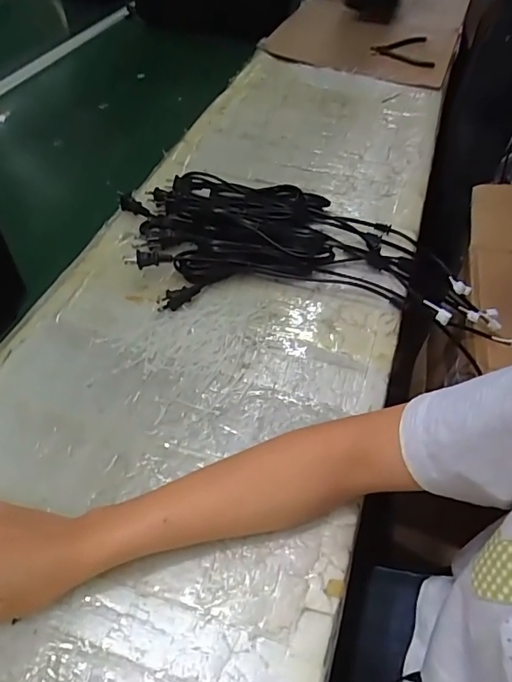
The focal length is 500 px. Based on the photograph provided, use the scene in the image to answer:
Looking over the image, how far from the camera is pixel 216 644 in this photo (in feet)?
1.24

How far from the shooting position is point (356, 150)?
85.9cm

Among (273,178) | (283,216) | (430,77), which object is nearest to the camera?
(283,216)

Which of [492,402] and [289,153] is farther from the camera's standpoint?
[289,153]

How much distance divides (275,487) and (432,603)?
0.890 ft

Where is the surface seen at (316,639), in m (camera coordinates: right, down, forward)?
(0.047, 0.231, 0.385)

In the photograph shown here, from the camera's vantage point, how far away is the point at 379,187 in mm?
802

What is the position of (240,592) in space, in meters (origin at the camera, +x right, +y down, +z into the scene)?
(-0.013, 0.202, 0.401)

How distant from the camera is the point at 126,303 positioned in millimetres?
602

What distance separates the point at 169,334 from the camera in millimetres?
565

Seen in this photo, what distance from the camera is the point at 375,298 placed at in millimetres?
629

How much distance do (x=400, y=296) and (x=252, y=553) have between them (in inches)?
14.45

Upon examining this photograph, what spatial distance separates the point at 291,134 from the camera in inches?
34.47

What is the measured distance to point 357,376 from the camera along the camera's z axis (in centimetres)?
54.6

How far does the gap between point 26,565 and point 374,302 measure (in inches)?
18.22

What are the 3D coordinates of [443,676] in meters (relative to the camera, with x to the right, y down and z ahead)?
(0.141, 0.253, 0.376)

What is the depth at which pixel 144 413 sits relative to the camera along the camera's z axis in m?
0.51

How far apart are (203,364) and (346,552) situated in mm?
239

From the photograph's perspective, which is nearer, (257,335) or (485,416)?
(485,416)

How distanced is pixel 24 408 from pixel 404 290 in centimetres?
46.3

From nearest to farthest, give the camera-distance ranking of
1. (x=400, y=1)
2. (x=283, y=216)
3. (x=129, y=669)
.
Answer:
(x=129, y=669)
(x=283, y=216)
(x=400, y=1)

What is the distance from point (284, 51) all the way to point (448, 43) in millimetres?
411

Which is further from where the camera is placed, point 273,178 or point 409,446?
point 273,178
